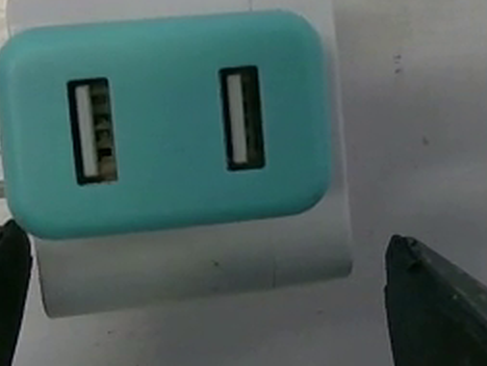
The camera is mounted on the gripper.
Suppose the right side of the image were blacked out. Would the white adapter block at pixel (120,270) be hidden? no
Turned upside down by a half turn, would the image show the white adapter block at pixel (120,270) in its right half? yes
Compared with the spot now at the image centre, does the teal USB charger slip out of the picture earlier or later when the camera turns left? later
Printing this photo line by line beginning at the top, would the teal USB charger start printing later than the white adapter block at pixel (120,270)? no
